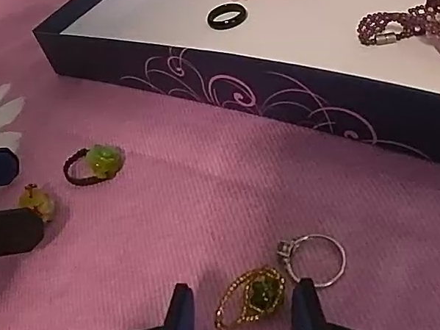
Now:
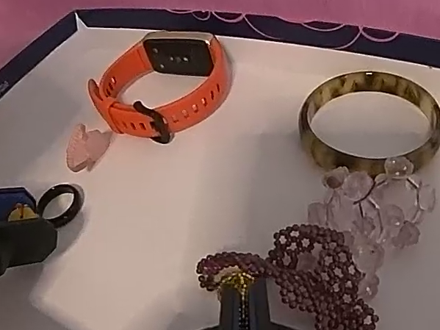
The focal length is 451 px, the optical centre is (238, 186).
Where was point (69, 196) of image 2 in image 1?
[233, 13]
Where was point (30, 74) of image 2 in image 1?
out of view
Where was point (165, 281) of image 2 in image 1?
[329, 46]
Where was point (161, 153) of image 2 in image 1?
out of view
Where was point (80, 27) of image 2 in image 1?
out of view
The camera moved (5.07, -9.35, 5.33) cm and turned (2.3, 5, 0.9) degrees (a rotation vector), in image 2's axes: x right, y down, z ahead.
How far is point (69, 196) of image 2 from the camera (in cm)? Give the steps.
In image 1: (233, 13)
Lens distortion: too large to triangulate
Depth by eye: about 19.5 cm
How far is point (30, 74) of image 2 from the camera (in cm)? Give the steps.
In image 1: out of view, so can't triangulate
Depth by eye: about 25.4 cm
